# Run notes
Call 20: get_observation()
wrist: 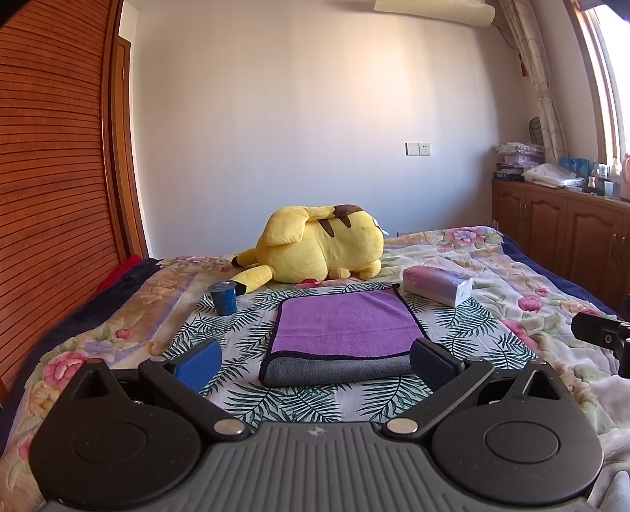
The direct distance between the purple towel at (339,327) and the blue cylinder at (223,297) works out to 26.9 centimeters.
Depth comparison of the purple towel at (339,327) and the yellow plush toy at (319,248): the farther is the yellow plush toy.
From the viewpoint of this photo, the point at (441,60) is 148.9 centimeters away.
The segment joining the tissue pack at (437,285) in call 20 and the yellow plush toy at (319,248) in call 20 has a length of 36.2 centimeters.
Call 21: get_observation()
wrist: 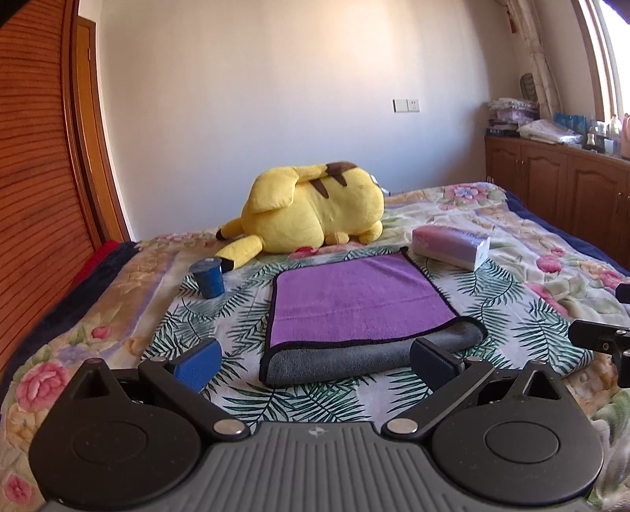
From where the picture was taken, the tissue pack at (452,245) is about 53.7 centimeters away.
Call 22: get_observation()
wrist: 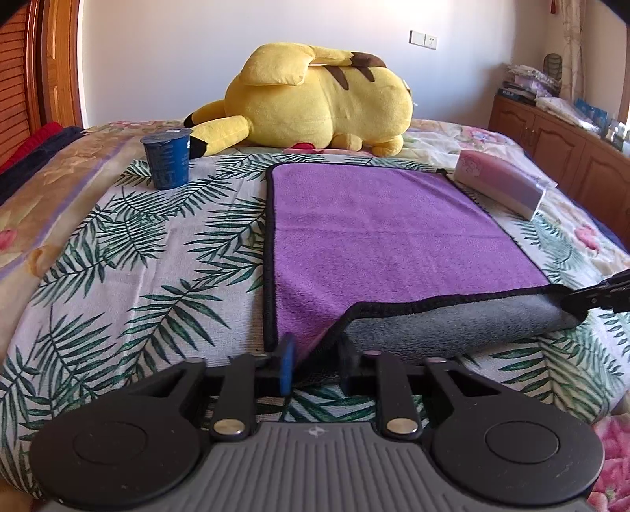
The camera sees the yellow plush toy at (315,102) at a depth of 47.4 centimeters.
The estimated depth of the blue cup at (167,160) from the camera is 29.5 centimeters.
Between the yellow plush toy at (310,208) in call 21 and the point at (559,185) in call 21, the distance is 132.8 centimeters.
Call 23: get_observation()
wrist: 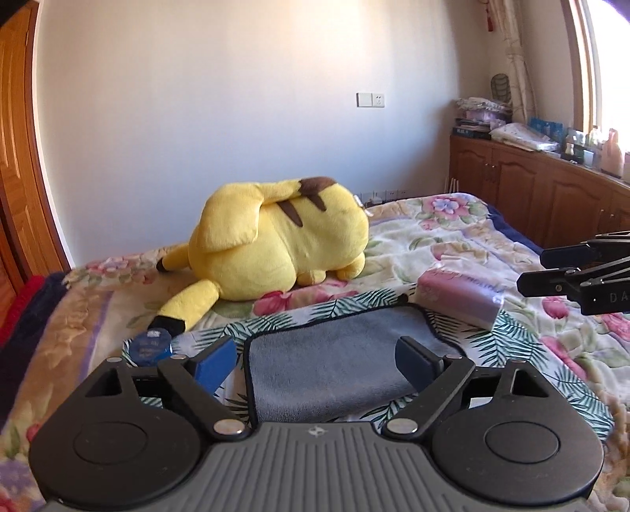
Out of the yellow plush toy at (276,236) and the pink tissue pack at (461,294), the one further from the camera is the yellow plush toy.
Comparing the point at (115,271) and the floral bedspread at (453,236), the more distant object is the floral bedspread at (453,236).
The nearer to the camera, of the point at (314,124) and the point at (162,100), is the point at (162,100).
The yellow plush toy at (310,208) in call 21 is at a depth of 73.8 centimeters.
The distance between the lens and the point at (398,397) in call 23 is 33.5 centimeters.
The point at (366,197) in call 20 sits 182.7 centimeters from the camera.
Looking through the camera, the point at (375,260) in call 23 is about 69.0 centimeters away.
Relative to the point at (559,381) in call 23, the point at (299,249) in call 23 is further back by 27.6 centimeters.
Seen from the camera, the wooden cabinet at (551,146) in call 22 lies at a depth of 104.8 centimeters.
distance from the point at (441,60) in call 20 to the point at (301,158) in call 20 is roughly 123.2 centimeters
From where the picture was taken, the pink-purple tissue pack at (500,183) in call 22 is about 38.1 centimeters away.
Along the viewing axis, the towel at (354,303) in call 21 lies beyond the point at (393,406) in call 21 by 19.0 centimeters.
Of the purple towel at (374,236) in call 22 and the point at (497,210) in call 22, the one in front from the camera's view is the purple towel at (374,236) in call 22.
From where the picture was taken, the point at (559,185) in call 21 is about 106.8 centimeters away.
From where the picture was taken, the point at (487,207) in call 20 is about 183.0 centimeters away.
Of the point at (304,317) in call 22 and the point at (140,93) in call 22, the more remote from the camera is the point at (140,93) in call 22.
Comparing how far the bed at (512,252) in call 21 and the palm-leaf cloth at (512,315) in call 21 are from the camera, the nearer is the palm-leaf cloth.
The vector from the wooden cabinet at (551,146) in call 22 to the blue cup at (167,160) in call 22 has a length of 166.4 centimeters.
